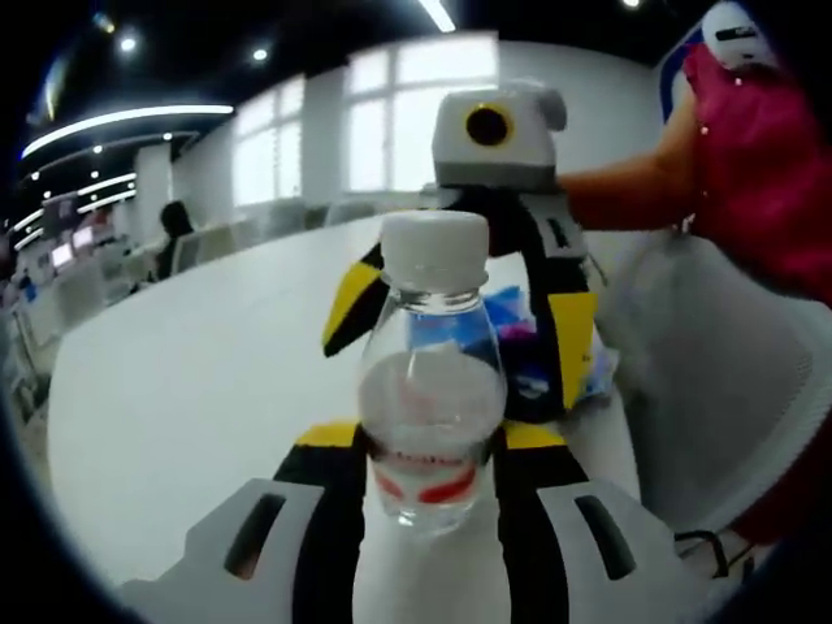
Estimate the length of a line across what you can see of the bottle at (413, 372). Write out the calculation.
Real span ≈ 4.9 cm
Edges: (362, 372), (502, 372)
Apparent span = 502 - 362 = 140 px
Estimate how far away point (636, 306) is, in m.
0.313
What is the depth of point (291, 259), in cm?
75.6
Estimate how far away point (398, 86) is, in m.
2.180
